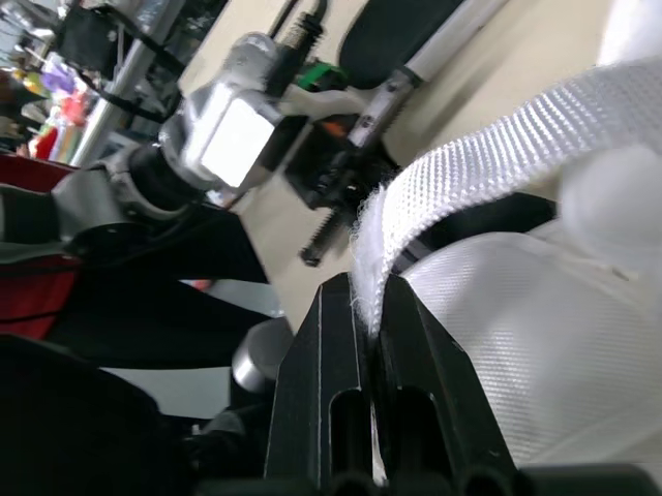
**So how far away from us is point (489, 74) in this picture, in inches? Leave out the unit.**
9.3

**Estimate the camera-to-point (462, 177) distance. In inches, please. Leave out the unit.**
2.8

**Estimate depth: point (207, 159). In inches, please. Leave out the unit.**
6.6

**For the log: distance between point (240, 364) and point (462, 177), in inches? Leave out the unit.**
16.3

